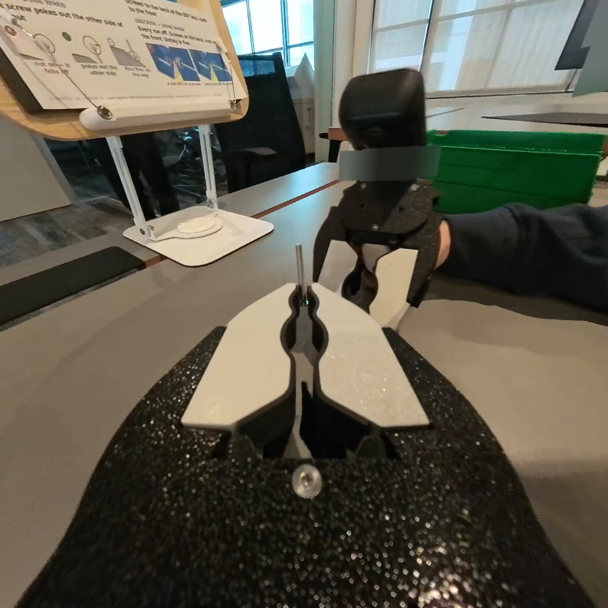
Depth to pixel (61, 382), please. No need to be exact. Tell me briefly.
8 in or so.
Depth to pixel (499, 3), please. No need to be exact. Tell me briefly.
102 in or so.
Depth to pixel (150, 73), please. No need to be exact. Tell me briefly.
12 in or so.
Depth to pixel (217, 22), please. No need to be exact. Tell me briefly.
15 in or so.
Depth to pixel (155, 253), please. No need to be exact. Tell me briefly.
15 in or so.
